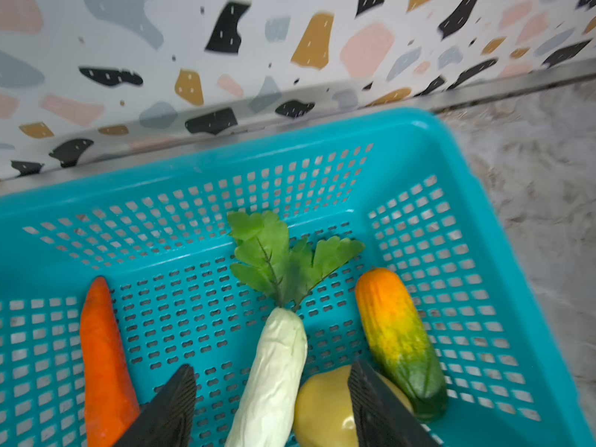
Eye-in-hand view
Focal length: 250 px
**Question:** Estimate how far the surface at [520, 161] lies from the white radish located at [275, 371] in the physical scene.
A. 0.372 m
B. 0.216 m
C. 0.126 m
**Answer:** A

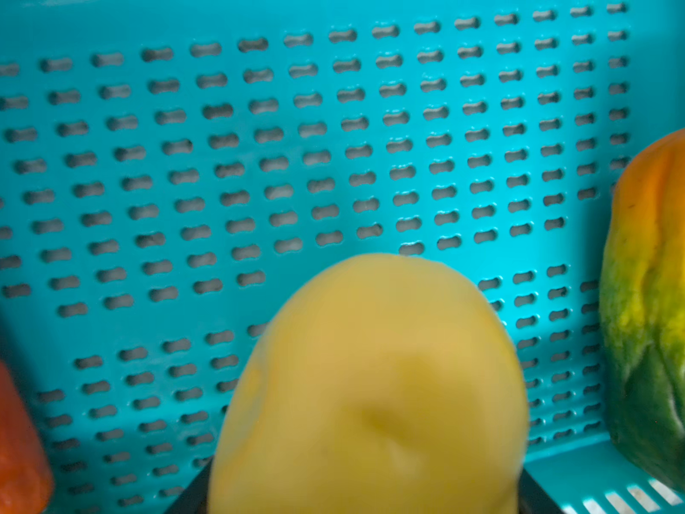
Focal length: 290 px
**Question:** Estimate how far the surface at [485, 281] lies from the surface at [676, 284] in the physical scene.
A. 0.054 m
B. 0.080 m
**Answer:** A

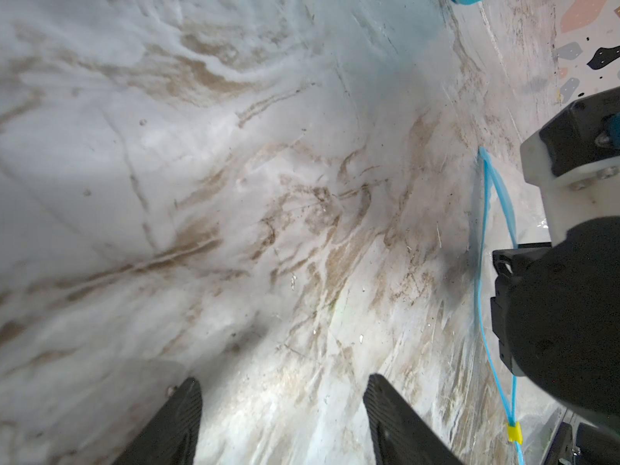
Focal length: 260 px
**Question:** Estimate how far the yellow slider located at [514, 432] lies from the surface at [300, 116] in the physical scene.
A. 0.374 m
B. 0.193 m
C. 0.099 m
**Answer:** A

